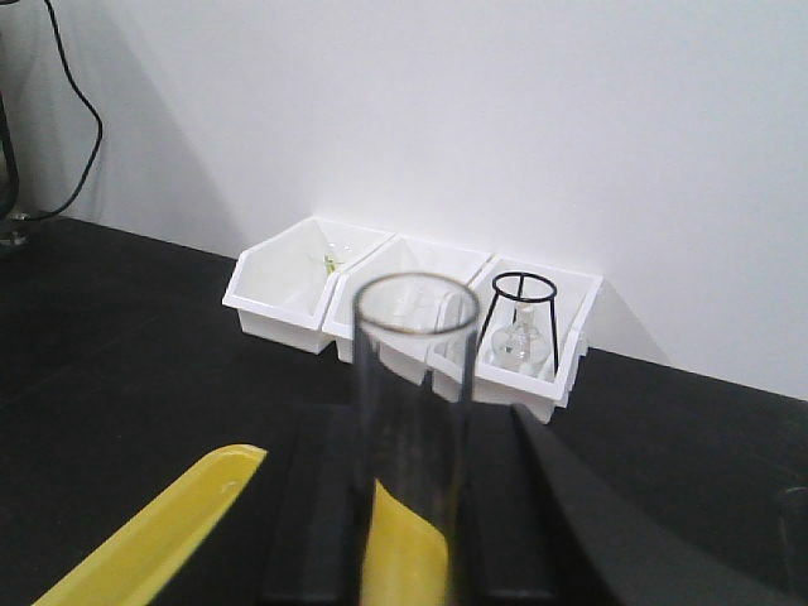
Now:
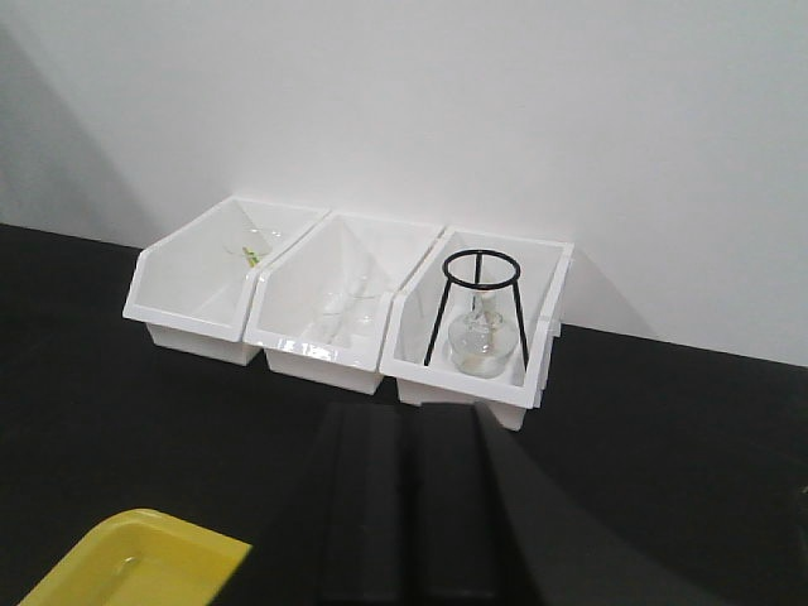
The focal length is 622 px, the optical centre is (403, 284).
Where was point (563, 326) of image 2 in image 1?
[589, 348]
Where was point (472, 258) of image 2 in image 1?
[516, 278]
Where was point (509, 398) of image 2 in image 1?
[540, 391]
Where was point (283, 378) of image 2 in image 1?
[348, 367]
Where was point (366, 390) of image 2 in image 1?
[416, 381]
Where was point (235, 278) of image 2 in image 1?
[313, 281]
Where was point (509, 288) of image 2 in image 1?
[547, 304]
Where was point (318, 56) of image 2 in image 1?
[401, 105]
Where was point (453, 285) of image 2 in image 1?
[500, 299]
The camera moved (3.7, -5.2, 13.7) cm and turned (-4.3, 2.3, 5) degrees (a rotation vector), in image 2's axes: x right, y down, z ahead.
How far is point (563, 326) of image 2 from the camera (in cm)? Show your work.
Same point in image 1: (589, 348)
Lens distortion: small
With the camera's turn undone = (589, 348) rotated by (4.3, -2.3, -5) degrees = (564, 286)
Disparity in y = 286 - 326 = -40 px
Pixels from centre = 286 - 284 = 2 px
Depth = (focal length × move down - pixels from centre × move ahead) / disparity = (622 × (-5.2) - 2 × 13.7) / (-40) = (-3234.4 - 27.4) / (-40) = -3261.8 / (-40) = 81.5 cm
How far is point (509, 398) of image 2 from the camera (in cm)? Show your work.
Same point in image 1: (540, 391)
Lens distortion: small
With the camera's turn undone = (540, 391) rotated by (4.3, -2.3, -5) degrees = (520, 332)
Disparity in y = 332 - 398 = -66 px
Pixels from centre = 332 - 284 = 48 px
Depth = (focal length × move down - pixels from centre × move ahead) / disparity = (622 × (-5.2) - 48 × 13.7) / (-66) = (-3234.4 - 657.6) / (-66) = -3892 / (-66) = 59.0 cm
